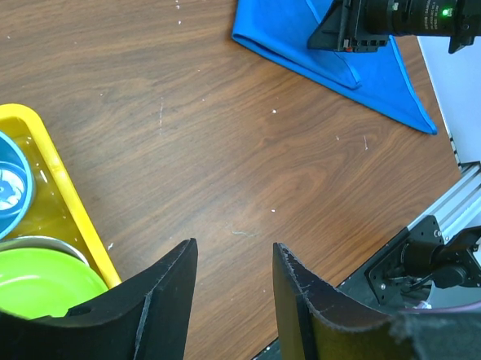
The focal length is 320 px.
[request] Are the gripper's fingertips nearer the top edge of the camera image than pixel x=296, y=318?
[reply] yes
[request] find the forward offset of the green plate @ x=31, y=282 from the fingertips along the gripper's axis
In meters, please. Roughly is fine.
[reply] ~0.04m
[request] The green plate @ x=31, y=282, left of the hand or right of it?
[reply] left
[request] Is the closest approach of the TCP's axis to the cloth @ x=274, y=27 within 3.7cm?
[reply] no
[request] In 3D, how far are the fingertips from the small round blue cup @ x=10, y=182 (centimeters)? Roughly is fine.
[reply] ~28cm
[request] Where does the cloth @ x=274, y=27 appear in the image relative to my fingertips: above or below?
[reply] above
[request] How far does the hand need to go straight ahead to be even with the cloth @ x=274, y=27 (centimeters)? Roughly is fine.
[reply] ~39cm
